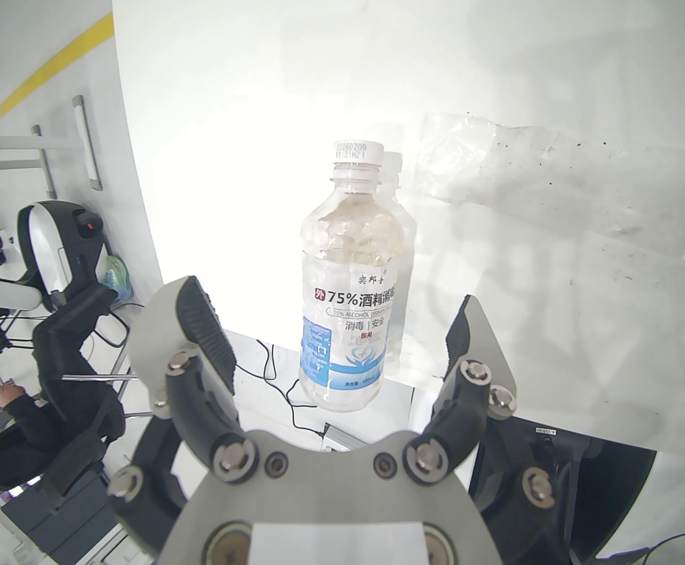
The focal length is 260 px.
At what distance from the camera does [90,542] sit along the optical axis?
2443mm

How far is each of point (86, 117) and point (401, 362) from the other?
193.1 cm

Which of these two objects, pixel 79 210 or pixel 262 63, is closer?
pixel 262 63

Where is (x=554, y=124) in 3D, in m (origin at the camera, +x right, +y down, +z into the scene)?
(0.120, -0.087, 0.129)

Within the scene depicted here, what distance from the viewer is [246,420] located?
144.5 cm

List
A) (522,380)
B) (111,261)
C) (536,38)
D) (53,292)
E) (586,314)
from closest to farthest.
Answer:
(536,38), (586,314), (522,380), (53,292), (111,261)

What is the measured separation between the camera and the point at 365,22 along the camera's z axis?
0.490 ft

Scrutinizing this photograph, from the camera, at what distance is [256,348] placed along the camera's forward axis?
4.006 feet

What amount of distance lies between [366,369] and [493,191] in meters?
0.14

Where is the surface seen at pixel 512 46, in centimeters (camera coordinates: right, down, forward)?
(9.6, -12.8, 12.4)

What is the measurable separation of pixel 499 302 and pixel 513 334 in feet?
0.09

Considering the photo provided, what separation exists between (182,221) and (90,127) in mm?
1636

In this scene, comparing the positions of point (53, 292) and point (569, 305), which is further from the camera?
point (53, 292)

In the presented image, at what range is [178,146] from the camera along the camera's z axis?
0.810ft

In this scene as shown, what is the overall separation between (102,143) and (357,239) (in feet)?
5.80

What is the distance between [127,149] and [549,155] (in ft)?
5.34

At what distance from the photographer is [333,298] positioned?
6.04 inches

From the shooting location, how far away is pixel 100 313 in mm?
1364

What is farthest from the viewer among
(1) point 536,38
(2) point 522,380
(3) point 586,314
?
(2) point 522,380

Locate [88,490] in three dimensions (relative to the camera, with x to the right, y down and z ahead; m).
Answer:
(-2.871, 2.416, 2.666)

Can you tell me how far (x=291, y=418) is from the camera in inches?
50.33

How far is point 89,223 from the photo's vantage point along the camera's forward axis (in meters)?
1.37

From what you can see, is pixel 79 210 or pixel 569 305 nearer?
pixel 569 305
